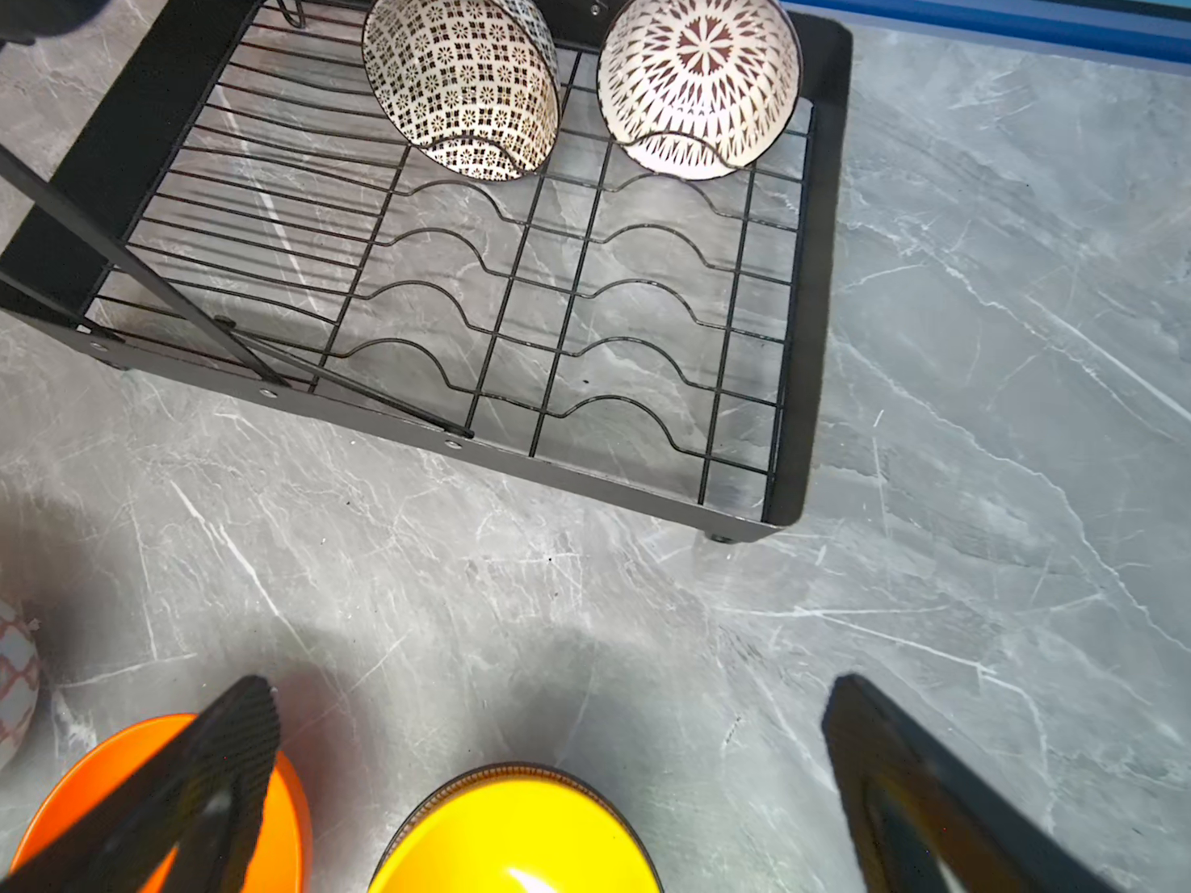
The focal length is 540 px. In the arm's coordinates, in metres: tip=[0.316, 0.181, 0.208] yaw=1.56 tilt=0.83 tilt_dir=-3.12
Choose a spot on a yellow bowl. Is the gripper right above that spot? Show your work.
Yellow bowl: at (516, 830)
Going straight down, the gripper lands at: (576, 649)
Gap right in the picture ≈ -0.023 m
Gap up in the picture ≈ -0.058 m
Picture right, in the arm's axes = (cos(yaw), sin(yaw)) = (cos(1.56), sin(1.56)) = (0.011, 1.000)
Picture up, in the arm's axes = (-sin(yaw), cos(yaw)) = (-1.000, 0.011)
Move = gap right × picture right + gap up × picture up = -0.023 × (0.011, 1.000) + (-0.058) × (-1.000, 0.011) = (0.058, -0.024) m
New position = tip + move = (0.316, 0.181) + (0.058, -0.024) = (0.374, 0.157) m
Distance to move = √(0.058² + (-0.024)²) = 0.063 m
Lined up (within 0.02 m)? 0.063 ≥ 0.02, so no
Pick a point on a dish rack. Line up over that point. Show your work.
Dish rack: at (570, 325)
Going straight down, the gripper lands at: (576, 649)
Gap right in the picture ≈ -0.004 m
Gap up in the picture ≈ 0.169 m
Picture right, in the arm's axes = (cos(yaw), sin(yaw)) = (cos(1.56), sin(1.56)) = (0.011, 1.000)
Picture up, in the arm's axes = (-sin(yaw), cos(yaw)) = (-1.000, 0.011)
Move = gap right × picture right + gap up × picture up = -0.004 × (0.011, 1.000) + 0.169 × (-1.000, 0.011) = (-0.169, -0.002) m
New position = tip + move = (0.316, 0.181) + (-0.169, -0.002) = (0.147, 0.179) m
Distance to move = √((-0.169)² + (-0.002)²) = 0.169 m
Lined up before the move (within 0.02 m)? 0.169 ≥ 0.02, so no
